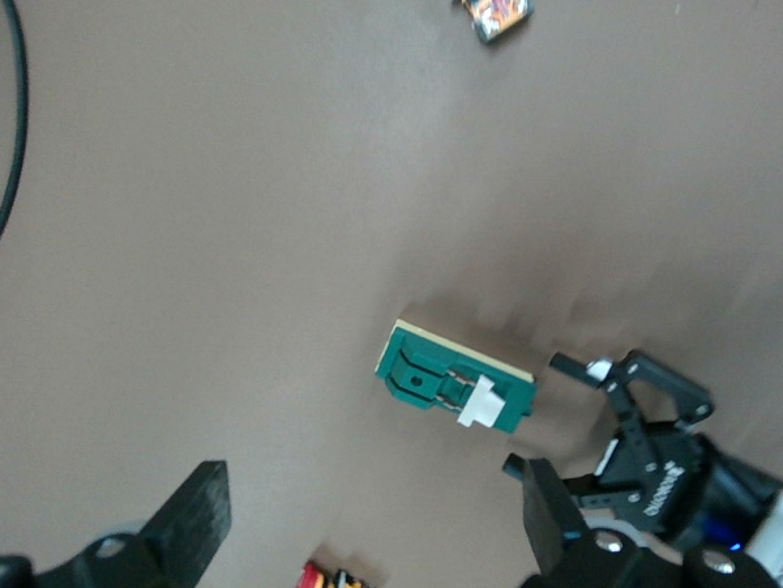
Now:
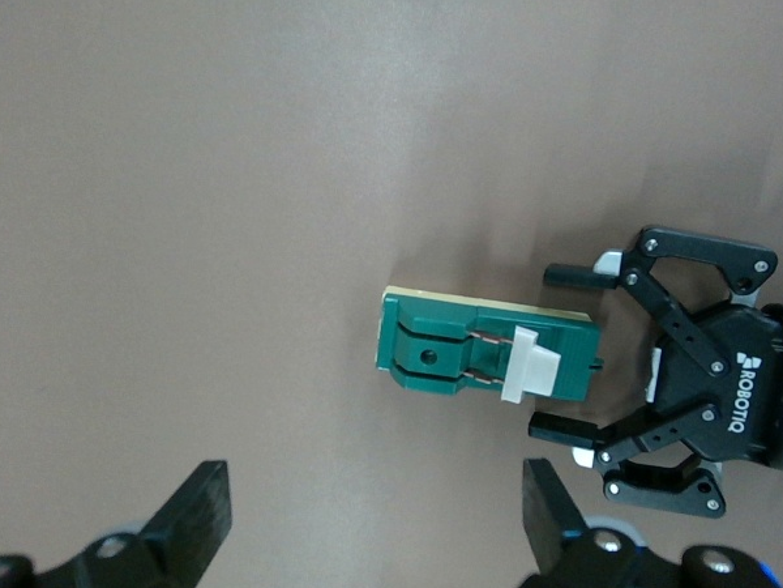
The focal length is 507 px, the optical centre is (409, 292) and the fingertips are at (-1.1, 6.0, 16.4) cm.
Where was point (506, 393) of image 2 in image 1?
[462, 418]
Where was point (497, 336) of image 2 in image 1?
[466, 378]
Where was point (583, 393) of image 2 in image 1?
[512, 430]
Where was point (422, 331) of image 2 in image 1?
[417, 363]
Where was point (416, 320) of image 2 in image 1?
[415, 355]
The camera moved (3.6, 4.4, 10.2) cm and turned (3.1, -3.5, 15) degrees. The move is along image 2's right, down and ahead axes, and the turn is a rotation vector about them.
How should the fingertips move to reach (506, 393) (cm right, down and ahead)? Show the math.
Same point in image 1: (462, 418)
Lens distortion: small
Corrected for the turn = (462, 418) rotated by (-3.1, 3.5, -15) degrees = (530, 426)
Shift in y = 426 − 393 = 33 px
Pixels from centre = 426 − 292 = 134 px
Depth = (focal length × move down − pixels from centre × move ahead) / shift = (507 × 4.4 − 134 × 10.2) / 33 = (2230.8 − 1366.8) / 33 = 864 / 33 = 26.2 cm
Right of the camera = (x − centre x) × depth / focal length = (506 − 409) × 26.2 / 507 = 5.0 cm
Down from the camera = (y − centre y) × depth / focal length = (393 − 292) × 26.2 / 507 = 5.2 cm
Offset = (right, down, depth) − fingertips = (5.0, 5.2, 26.2) − (-1.1, 6.0, 16.4) = (6.1, -0.8, 9.8) cm
Between the fingers? no
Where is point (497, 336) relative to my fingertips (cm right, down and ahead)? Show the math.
Same point in image 1: (466, 378)
Lens distortion: small
Corrected for the turn = (466, 378) rotated by (-3.1, 3.5, -15) degrees = (522, 385)
Shift in y = 385 − 336 = 49 px
Pixels from centre = 385 − 292 = 93 px
Depth = (focal length × move down − pixels from centre × move ahead) / shift = (507 × 4.4 − 93 × 10.2) / 49 = (2230.8 − 948.6) / 49 = 1282.2 / 49 = 26.2 cm
Right of the camera = (x − centre x) × depth / focal length = (497 − 409) × 26.2 / 507 = 4.5 cm
Down from the camera = (y − centre y) × depth / focal length = (336 − 292) × 26.2 / 507 = 2.3 cm
Offset = (right, down, depth) − fingertips = (4.5, 2.3, 26.2) − (-1.1, 6.0, 16.4) = (5.6, -3.7, 9.8) cm
Between the fingers? no
